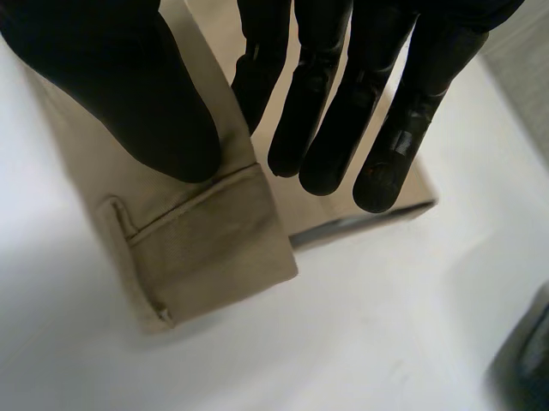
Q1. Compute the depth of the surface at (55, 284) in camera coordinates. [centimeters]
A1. I'd say 17.0 cm.

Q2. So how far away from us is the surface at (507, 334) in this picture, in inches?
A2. It's roughly 13.7 in from the lens.

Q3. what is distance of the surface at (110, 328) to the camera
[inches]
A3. Somewhere near 6.9 in.

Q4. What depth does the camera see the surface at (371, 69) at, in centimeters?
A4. Somewhere near 12.1 cm.

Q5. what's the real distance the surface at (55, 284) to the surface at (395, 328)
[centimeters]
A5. It's about 24.2 cm.

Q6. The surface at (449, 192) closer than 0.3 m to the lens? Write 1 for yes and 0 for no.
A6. 0

